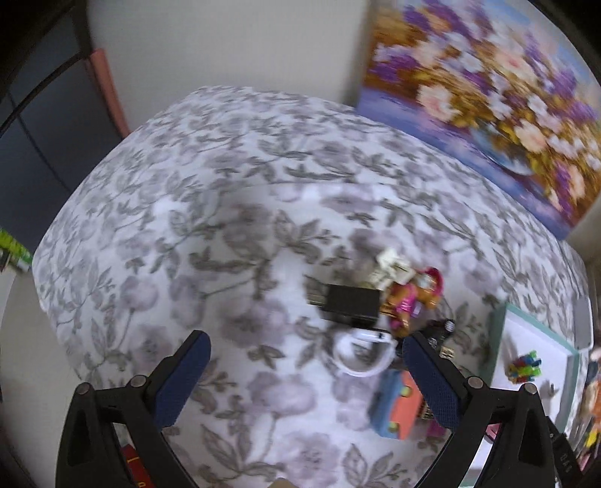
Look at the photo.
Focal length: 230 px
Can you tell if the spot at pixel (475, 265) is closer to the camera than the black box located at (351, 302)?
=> No
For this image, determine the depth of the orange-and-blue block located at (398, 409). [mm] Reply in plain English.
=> From where the picture was taken, the orange-and-blue block located at (398, 409) is about 170 mm away.
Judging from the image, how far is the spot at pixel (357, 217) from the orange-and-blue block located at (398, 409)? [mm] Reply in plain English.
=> The spot at pixel (357, 217) and the orange-and-blue block located at (398, 409) are 226 mm apart.
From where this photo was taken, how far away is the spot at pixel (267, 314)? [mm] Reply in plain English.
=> The range from the camera to the spot at pixel (267, 314) is 229 mm.
